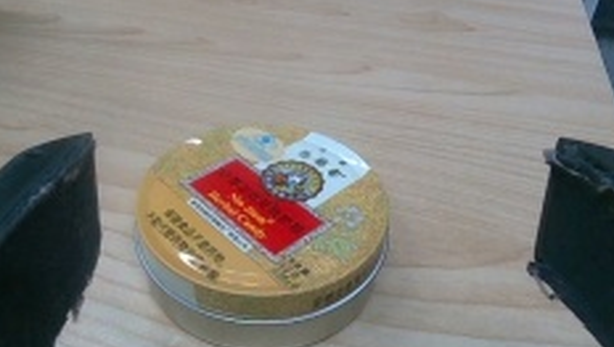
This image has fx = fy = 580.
Q: Tell me the distance from the camera to the round yellow tin near (263, 231). Answer in mm. Roughly is fine. Leave out the unit.
A: 150
Q: The spot at pixel (504, 305) — depth (mm)? Roughly is fine. Leave out the unit.
A: 169
Q: Estimate how far from the lens the spot at pixel (234, 321) is. Answer in mm. Roughly is fine. Leave out the unit.
A: 141
